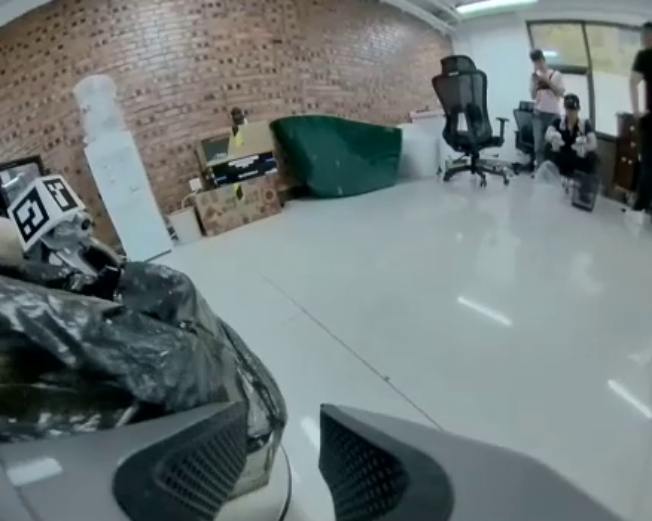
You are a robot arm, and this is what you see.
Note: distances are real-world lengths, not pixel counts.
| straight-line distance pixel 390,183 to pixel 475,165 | 36 in |
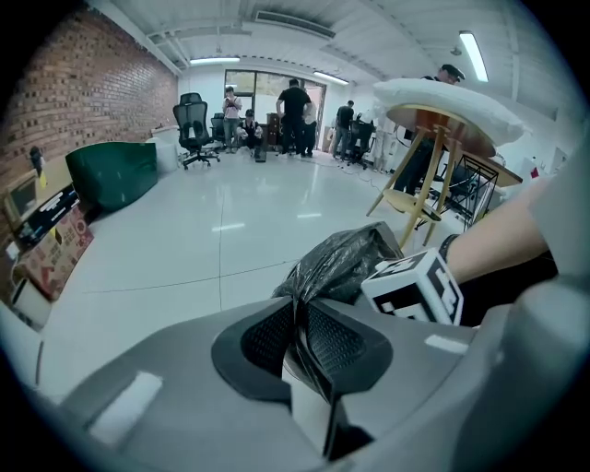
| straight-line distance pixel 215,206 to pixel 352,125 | 128 in |
